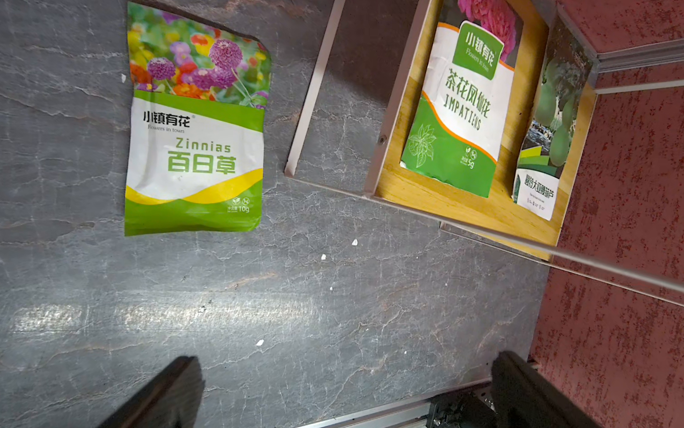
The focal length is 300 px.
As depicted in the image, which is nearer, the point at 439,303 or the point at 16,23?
the point at 16,23

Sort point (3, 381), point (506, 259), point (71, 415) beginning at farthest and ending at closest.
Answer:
point (506, 259) > point (71, 415) > point (3, 381)

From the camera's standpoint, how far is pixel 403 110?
20.3cm

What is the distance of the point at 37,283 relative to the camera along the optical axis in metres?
0.246

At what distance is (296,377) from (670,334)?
744mm

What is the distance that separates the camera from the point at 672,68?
63.8 centimetres

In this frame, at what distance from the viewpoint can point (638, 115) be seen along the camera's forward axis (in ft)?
2.233

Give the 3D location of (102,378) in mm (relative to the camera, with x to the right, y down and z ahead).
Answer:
(-214, 137, 283)

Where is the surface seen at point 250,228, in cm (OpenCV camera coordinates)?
(-9.5, 1.3, 32.0)

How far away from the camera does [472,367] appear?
62.6 centimetres

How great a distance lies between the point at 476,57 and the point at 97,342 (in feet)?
1.257

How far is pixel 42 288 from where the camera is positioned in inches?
9.75

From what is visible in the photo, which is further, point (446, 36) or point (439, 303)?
point (439, 303)

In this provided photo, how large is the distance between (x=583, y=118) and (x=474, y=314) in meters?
0.379

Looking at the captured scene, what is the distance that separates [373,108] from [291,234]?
0.590 ft

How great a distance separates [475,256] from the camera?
0.563 meters

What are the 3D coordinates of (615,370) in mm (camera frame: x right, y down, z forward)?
(595, 317, 674)

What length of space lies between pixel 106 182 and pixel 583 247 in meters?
0.929

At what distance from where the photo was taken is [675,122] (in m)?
0.630

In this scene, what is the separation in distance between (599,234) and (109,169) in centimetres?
93.3

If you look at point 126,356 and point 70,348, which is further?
point 126,356

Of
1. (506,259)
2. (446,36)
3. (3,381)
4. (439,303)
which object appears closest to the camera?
(446,36)

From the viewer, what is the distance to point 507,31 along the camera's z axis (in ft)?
0.782
